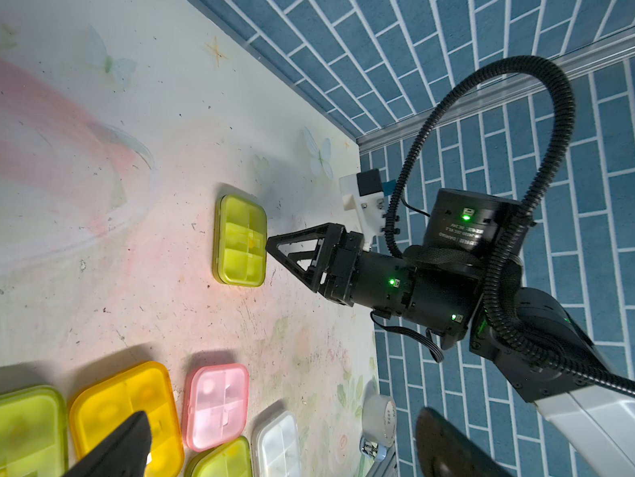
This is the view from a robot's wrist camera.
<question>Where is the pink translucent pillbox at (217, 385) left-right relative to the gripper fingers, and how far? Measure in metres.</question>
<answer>left: 0.066</answer>
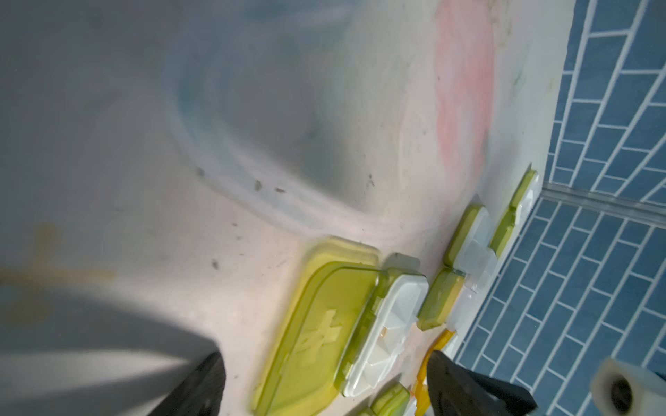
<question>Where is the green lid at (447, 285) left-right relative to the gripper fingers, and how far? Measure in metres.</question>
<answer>right: 0.142</answer>
